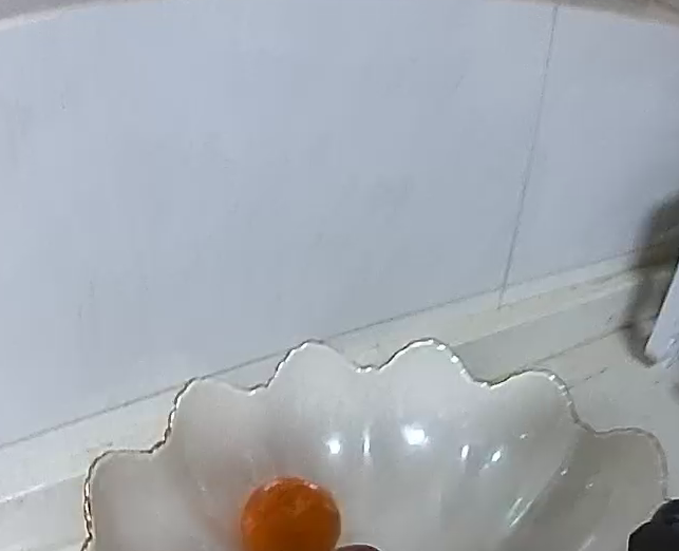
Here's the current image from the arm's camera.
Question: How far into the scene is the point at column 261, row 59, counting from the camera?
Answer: About 255 mm.

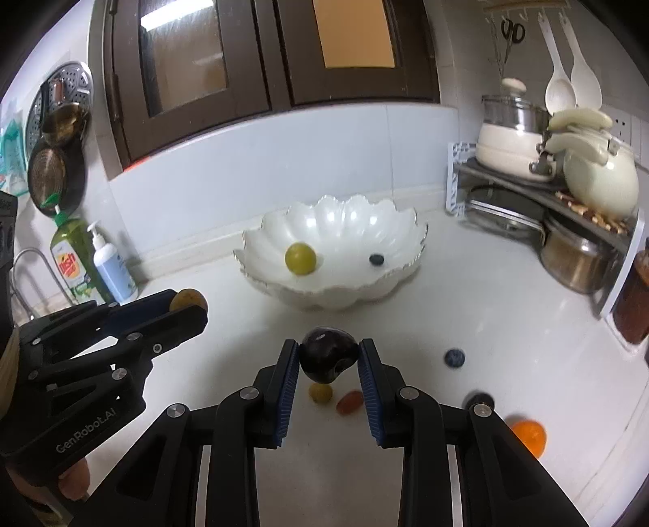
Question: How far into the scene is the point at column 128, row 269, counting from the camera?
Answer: About 450 mm.

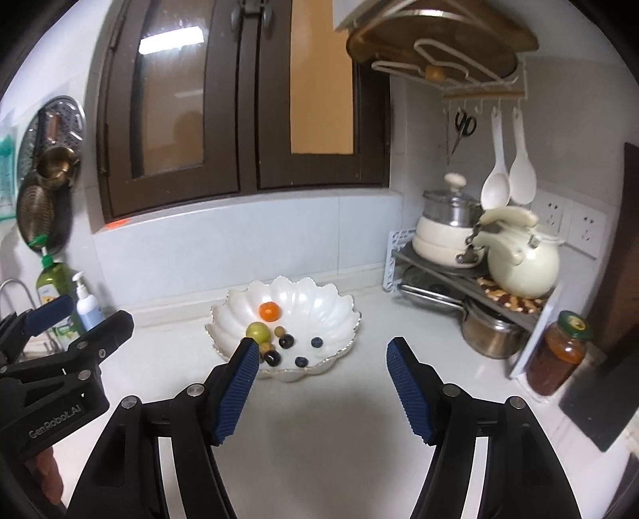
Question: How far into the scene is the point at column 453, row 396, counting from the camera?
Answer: About 68 mm.

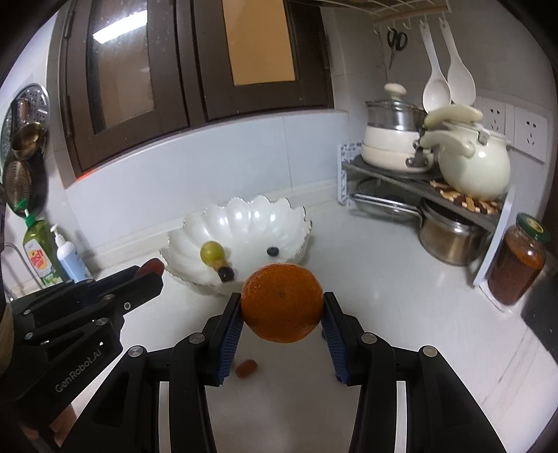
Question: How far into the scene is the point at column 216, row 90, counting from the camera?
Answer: About 417 mm.

